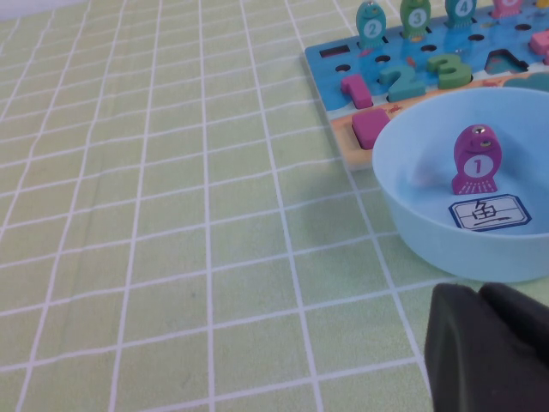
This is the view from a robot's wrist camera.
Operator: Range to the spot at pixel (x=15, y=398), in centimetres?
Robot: The z-distance from the camera to the spot at pixel (x=15, y=398) is 29.5 centimetres.
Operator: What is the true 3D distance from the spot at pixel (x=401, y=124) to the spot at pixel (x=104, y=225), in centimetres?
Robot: The spot at pixel (x=401, y=124) and the spot at pixel (x=104, y=225) sit about 22.8 centimetres from each other.
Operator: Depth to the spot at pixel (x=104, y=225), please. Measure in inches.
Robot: The spot at pixel (x=104, y=225) lies at roughly 15.6 inches from the camera.
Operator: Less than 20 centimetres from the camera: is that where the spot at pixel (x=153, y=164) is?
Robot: No.
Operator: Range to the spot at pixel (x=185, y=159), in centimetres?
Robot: Measured from the camera, the spot at pixel (x=185, y=159) is 44.0 centimetres away.
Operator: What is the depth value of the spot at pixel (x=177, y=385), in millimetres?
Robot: From the viewpoint of this photo, the spot at pixel (x=177, y=385) is 280 millimetres away.
